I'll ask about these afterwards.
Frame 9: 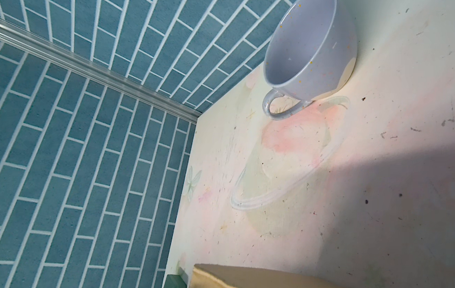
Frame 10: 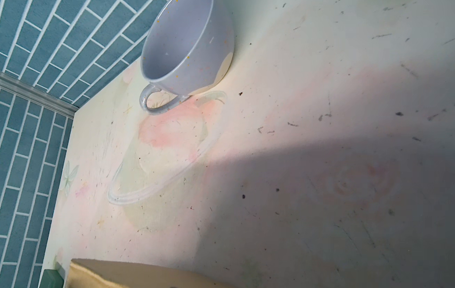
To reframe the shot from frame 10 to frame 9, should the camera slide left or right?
left
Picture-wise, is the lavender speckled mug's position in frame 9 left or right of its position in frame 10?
right
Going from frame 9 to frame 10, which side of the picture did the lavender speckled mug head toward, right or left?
left
